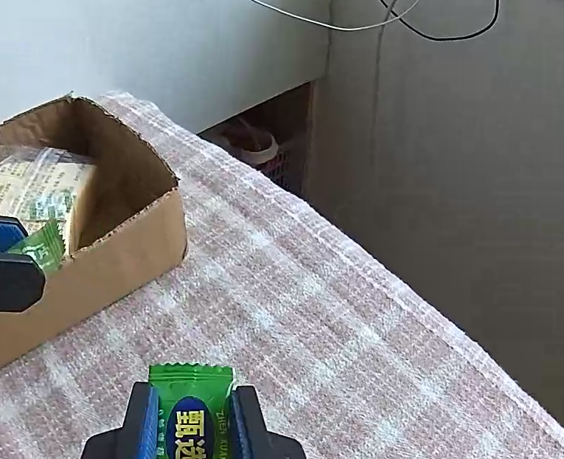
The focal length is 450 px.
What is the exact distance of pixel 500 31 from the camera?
483 mm

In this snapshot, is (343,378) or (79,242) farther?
(79,242)

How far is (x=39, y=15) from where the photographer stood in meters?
0.361

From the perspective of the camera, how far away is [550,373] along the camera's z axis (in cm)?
63.3

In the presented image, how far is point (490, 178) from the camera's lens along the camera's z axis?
1.946ft

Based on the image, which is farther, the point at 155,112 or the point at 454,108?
the point at 454,108

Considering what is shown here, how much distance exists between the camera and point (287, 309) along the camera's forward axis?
272 millimetres

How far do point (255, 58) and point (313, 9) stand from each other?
0.133 metres

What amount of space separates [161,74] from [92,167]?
261 mm

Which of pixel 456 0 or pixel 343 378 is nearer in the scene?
pixel 343 378

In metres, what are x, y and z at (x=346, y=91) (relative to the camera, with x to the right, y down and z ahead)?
(0.112, -0.226, 0.726)

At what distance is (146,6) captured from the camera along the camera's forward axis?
0.447m

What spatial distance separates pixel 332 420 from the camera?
0.226 metres

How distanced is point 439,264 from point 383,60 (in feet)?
1.097

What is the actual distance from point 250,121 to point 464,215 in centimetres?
40.8

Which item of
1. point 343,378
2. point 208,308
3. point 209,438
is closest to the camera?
point 209,438

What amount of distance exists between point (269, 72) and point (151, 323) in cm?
49.6

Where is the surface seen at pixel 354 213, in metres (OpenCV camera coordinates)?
(0.135, -0.031, 0.839)

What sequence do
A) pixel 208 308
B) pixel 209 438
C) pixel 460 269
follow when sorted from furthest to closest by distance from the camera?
1. pixel 460 269
2. pixel 208 308
3. pixel 209 438

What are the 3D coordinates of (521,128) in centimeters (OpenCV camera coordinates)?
(31.6, -13.6, 52.5)

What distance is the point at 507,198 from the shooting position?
586 mm

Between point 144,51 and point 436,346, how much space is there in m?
0.428

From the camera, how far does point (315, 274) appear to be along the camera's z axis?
0.961 ft
